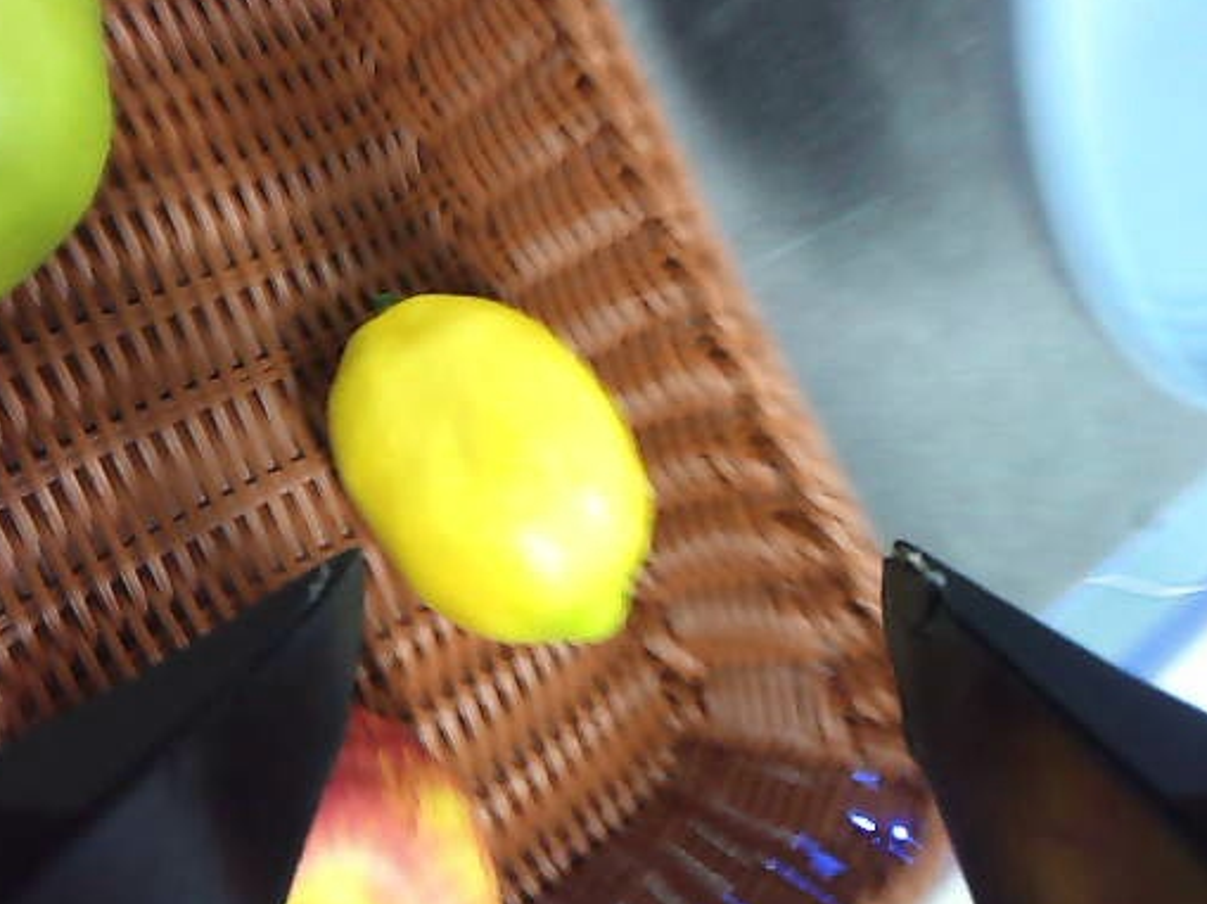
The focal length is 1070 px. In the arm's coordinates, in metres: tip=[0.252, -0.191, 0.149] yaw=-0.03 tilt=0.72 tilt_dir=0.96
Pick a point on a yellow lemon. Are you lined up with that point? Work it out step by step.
Yellow lemon: pixel (494, 466)
Where the gripper would land if it went straight down: (443, 594)
Error right in the image ~ 0.006 m
Error up in the image ~ 0.024 m
Image right, in the arm's axes = (cos(yaw), sin(yaw)) = (cos(-0.03), sin(-0.03)) = (1.000, -0.030)
Image up, in the arm's axes = (-sin(yaw), cos(yaw)) = (0.030, 1.000)
Move = error right * image right + error up * image up = 0.006 * (1.000, -0.030) + 0.024 * (0.030, 1.000) = (0.007, 0.024) m
New position = tip + move = (0.252, -0.191) + (0.007, 0.024) = (0.259, -0.167) m
Distance to move = sqrt(0.007**2 + 0.024**2) = 0.025 m
Lined up (within 0.02 m)? 0.025 >= 0.02, so no
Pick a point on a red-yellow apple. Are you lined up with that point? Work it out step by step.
Red-yellow apple: pixel (399, 838)
Where the gripper would land if it went straight down: (443, 594)
Error right in the image ~ -0.012 m
Error up in the image ~ -0.038 m
Image right, in the arm's axes = (cos(yaw), sin(yaw)) = (cos(-0.03), sin(-0.03)) = (1.000, -0.030)
Image up, in the arm's axes = (-sin(yaw), cos(yaw)) = (0.030, 1.000)
Move = error right * image right + error up * image up = -0.012 * (1.000, -0.030) + (-0.038) * (0.030, 1.000) = (-0.013, -0.038) m
New position = tip + move = (0.252, -0.191) + (-0.013, -0.038) = (0.239, -0.229) m
Distance to move = sqrt((-0.013)**2 + (-0.038)**2) = 0.040 m
Lined up (within 0.02 m)? 0.040 >= 0.02, so no
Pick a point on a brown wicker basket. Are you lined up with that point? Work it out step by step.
Brown wicker basket: pixel (233, 150)
Where the gripper would land if it went straight down: (443, 594)
Error right in the image ~ -0.040 m
Error up in the image ~ 0.100 m
Image right, in the arm's axes = (cos(yaw), sin(yaw)) = (cos(-0.03), sin(-0.03)) = (1.000, -0.030)
Image up, in the arm's axes = (-sin(yaw), cos(yaw)) = (0.030, 1.000)
Move = error right * image right + error up * image up = -0.040 * (1.000, -0.030) + 0.100 * (0.030, 1.000) = (-0.037, 0.101) m
New position = tip + move = (0.252, -0.191) + (-0.037, 0.101) = (0.215, -0.090) m
Distance to move = sqrt((-0.037)**2 + 0.101**2) = 0.108 m
Lined up (within 0.02 m)? 0.108 >= 0.02, so no
